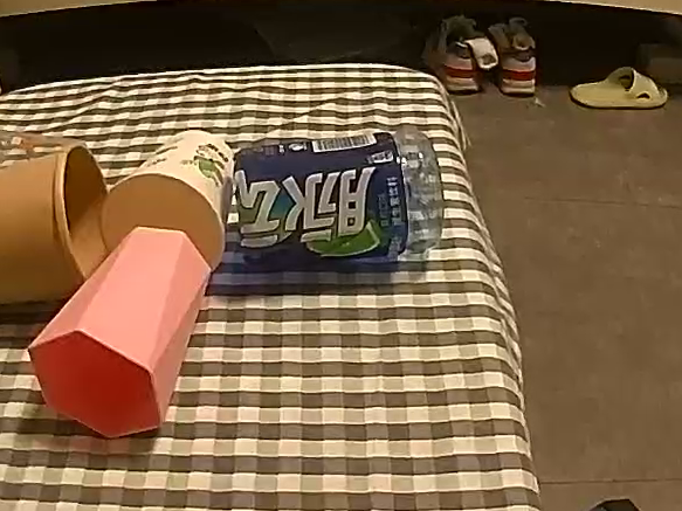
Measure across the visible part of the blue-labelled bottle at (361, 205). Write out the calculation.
True size ≈ 11.5 cm
Endpoints: (228, 216), (441, 199)
Apparent size = √((441 − 228)² + (216 − 199)²) = 214 px
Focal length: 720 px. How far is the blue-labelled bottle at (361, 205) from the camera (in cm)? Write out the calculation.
Distance from the camera = focal length × true size / apparent size = 720 × 11.5 / 214 = 38.7 cm
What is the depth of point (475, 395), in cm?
34.1
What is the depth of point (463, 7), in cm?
160.9
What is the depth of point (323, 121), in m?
0.531
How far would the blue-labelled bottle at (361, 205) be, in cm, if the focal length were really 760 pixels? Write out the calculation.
Distance from the camera = focal length × true size / apparent size = 760 × 11.5 / 214 = 40.8 cm
